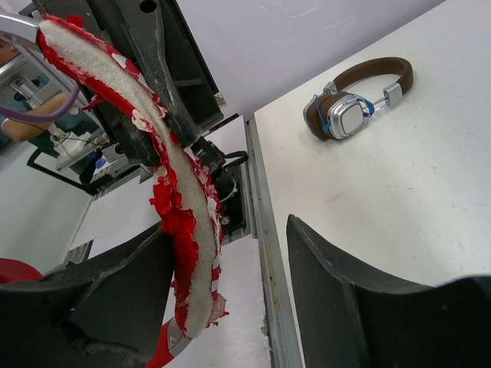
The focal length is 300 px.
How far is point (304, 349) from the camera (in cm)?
10.6
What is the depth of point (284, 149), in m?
0.628
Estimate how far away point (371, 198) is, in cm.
43.3
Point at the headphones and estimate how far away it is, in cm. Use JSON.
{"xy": [334, 114], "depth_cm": 50.4}
